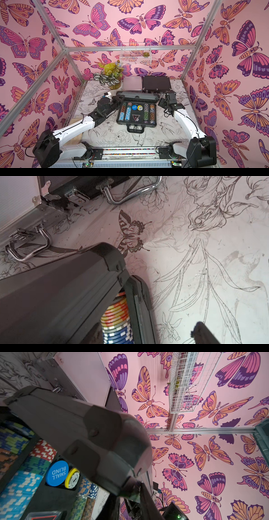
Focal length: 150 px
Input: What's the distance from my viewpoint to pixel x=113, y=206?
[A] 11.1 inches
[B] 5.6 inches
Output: [A]
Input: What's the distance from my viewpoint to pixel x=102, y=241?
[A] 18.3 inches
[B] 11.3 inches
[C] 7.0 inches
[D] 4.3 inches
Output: [B]
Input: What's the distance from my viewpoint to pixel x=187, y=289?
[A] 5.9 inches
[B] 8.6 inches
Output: [B]
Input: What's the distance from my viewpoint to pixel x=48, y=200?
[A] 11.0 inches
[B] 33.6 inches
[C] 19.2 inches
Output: [A]
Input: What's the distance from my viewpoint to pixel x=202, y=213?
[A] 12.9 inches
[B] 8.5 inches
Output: [B]
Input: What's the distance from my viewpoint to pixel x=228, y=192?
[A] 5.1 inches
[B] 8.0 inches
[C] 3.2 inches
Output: [B]
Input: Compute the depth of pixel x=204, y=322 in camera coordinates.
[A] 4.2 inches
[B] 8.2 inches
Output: [B]
